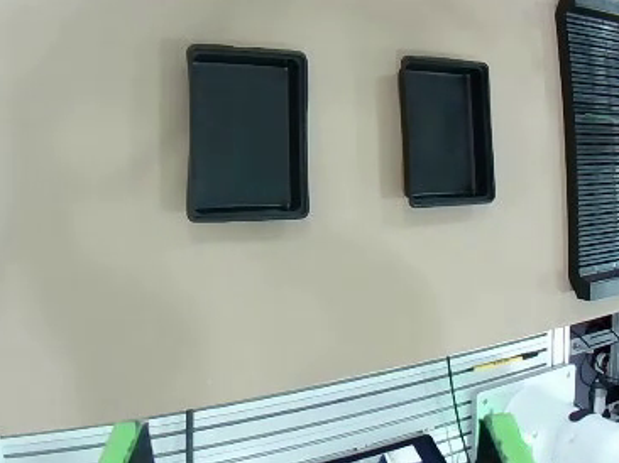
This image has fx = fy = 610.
Seen from the camera, of the spot at pixel (166, 9) and the spot at pixel (405, 352) the further one is the spot at pixel (405, 352).
A string stretched from the spot at pixel (437, 166) to the rack at (606, 146) would measure 12.8 in.
The distance between the camera and the spot at pixel (217, 294) comes out to 26.8 in.
Measured from the camera, the rack at (606, 146) is 34.9 in away.
The distance from the camera to the spot at pixel (256, 403) is 33.7 in.
For the spot at pixel (437, 166) versus the spot at pixel (65, 348), closer to the camera is the spot at pixel (65, 348).
From where the picture was taken, the spot at pixel (100, 364) is about 24.9 in away.
